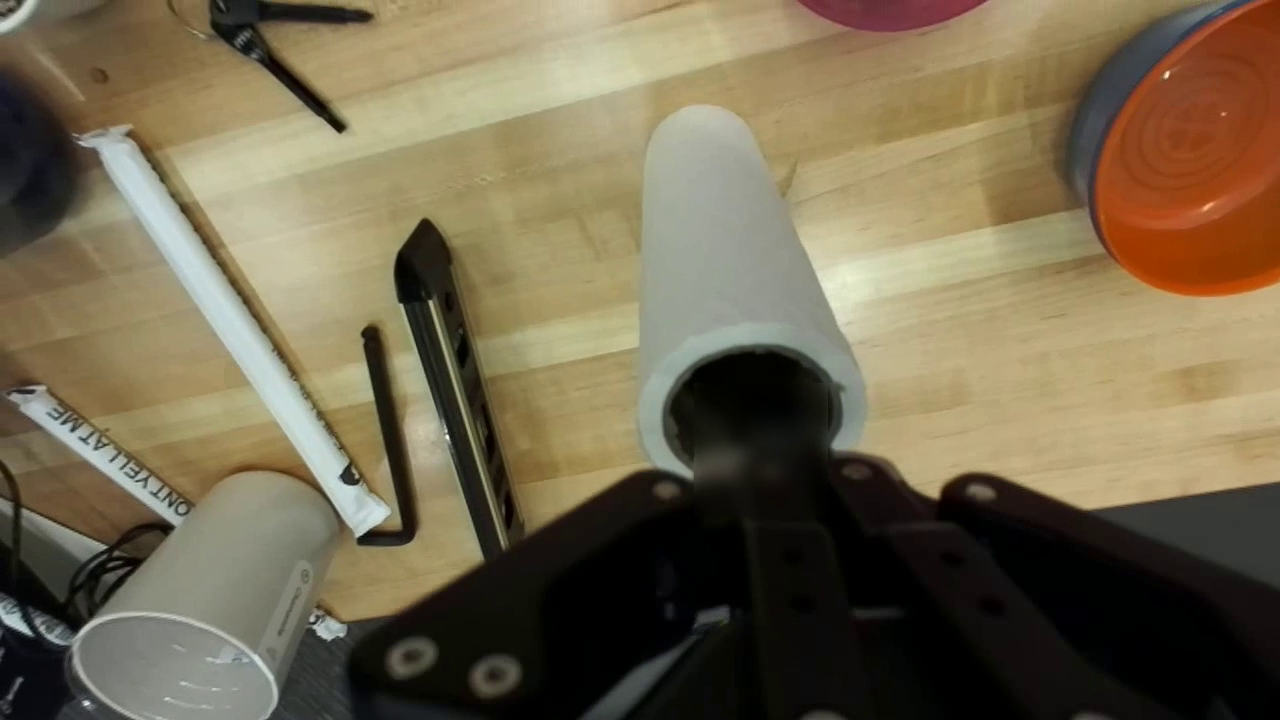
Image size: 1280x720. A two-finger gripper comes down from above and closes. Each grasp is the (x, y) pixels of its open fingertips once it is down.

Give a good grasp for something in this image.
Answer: [[234, 394], [324, 360]]

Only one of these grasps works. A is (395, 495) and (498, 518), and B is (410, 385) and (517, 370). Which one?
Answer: B

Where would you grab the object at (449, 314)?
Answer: [[405, 366], [521, 390]]

